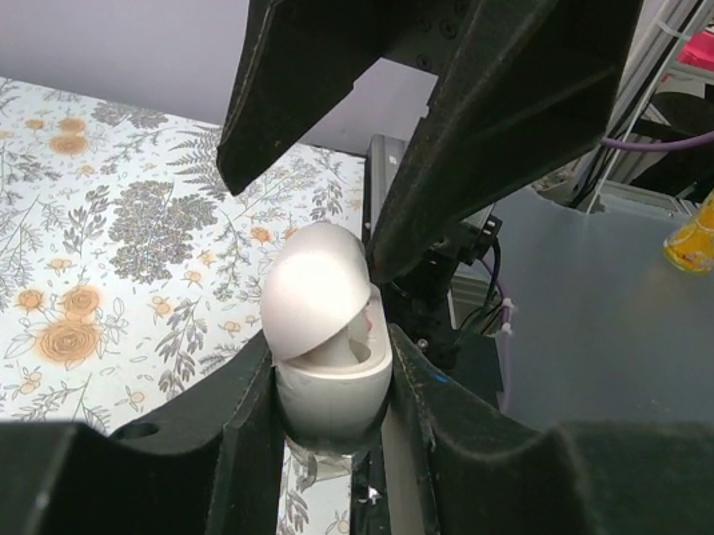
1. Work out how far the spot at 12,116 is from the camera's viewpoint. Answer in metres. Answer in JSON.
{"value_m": 0.591}
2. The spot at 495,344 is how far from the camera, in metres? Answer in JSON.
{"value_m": 0.519}
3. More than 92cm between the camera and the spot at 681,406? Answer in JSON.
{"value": false}
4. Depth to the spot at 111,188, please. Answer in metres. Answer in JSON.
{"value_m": 0.546}
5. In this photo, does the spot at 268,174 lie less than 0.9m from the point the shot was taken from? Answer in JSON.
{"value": true}
